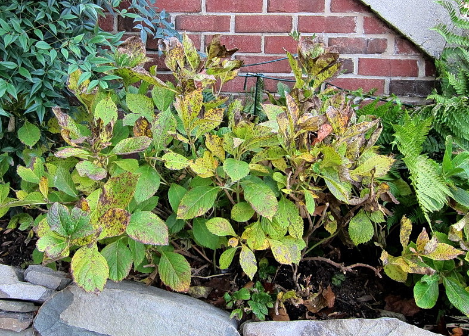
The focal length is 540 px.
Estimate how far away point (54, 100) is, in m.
1.568
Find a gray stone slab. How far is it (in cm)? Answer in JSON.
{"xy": [46, 277], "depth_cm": 136.8}
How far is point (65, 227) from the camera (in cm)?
112.0
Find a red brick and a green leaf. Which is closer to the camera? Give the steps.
Red brick: pixel (388, 67), depth ≈ 190.4 cm
Green leaf: pixel (89, 269), depth ≈ 114.1 cm
Compare the depths: 114.1 < 190.4
Closer to the camera: green leaf
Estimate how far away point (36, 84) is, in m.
1.496
